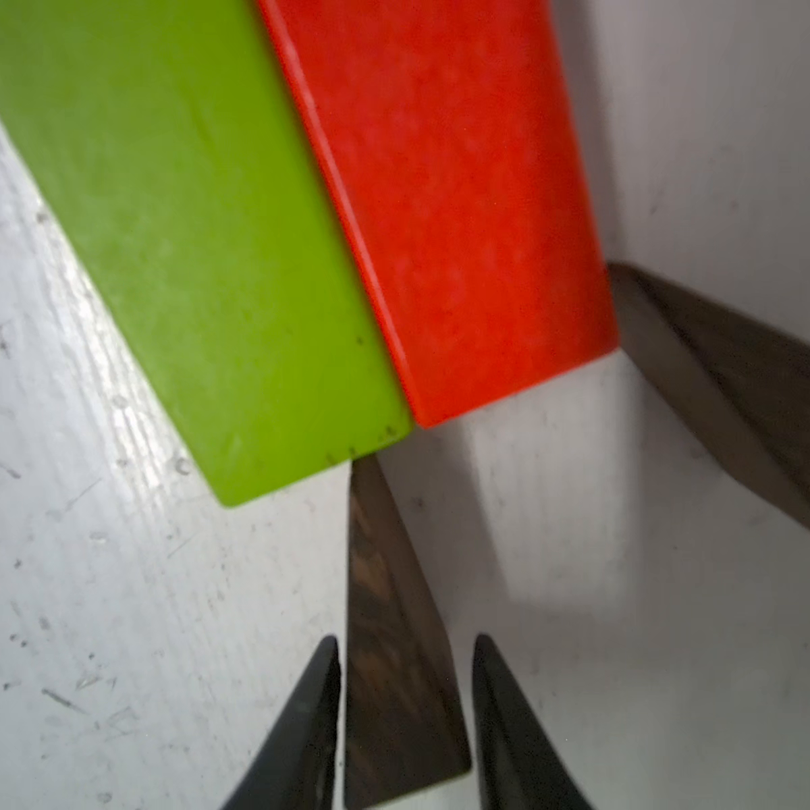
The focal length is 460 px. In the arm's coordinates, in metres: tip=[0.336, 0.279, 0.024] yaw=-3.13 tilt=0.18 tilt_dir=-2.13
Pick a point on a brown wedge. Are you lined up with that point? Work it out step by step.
Brown wedge: pixel (394, 632)
Going straight down, the gripper lands at: (409, 659)
Error right in the picture: about -0.005 m
Error up in the picture: about 0.022 m
Picture right, in the arm's axes = (cos(yaw), sin(yaw)) = (cos(-3.13), sin(-3.13)) = (-1.000, -0.012)
Picture up, in the arm's axes = (-sin(yaw), cos(yaw)) = (0.012, -1.000)
Move = error right * picture right + error up * picture up = -0.005 * (-1.000, -0.012) + 0.022 * (0.012, -1.000) = (0.005, -0.022) m
New position = tip + move = (0.336, 0.279) + (0.005, -0.022) = (0.341, 0.257) m
Distance to move = sqrt(0.005^2 + (-0.022)^2) = 0.023 m
Lined up (within 0.02 m)? 0.023 >= 0.02, so no
